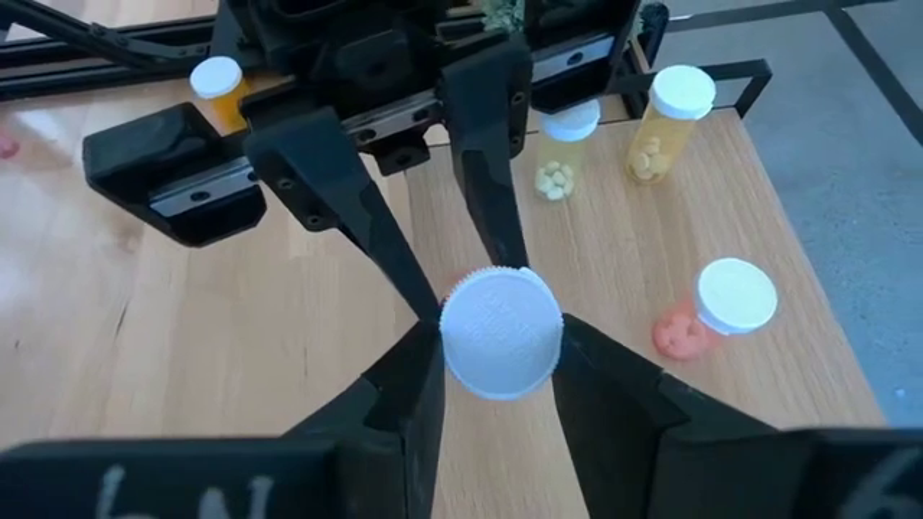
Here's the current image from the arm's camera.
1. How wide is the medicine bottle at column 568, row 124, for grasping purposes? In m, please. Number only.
0.022
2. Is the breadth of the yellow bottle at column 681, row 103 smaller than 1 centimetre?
no
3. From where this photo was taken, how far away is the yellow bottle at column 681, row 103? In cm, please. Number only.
20.5
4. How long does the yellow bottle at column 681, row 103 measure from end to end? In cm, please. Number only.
6.0
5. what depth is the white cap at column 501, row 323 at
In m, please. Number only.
0.096
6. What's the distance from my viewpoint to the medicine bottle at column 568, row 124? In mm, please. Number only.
202
